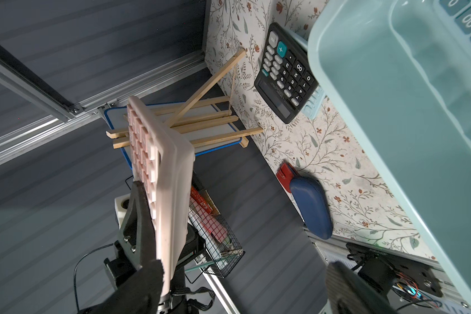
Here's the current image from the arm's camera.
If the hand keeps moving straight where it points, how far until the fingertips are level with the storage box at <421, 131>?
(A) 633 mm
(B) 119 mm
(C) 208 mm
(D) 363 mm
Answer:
B
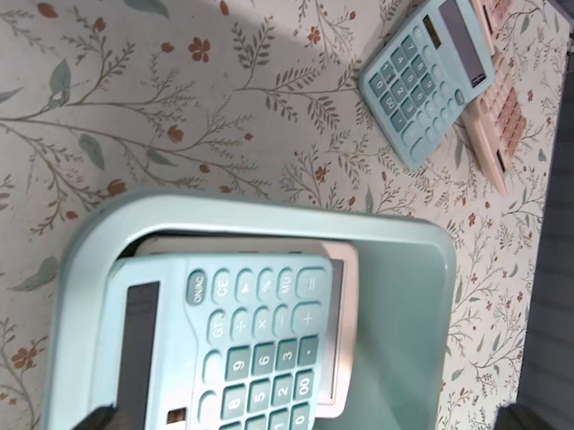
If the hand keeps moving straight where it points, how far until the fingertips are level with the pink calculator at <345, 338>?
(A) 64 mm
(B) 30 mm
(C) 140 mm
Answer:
C
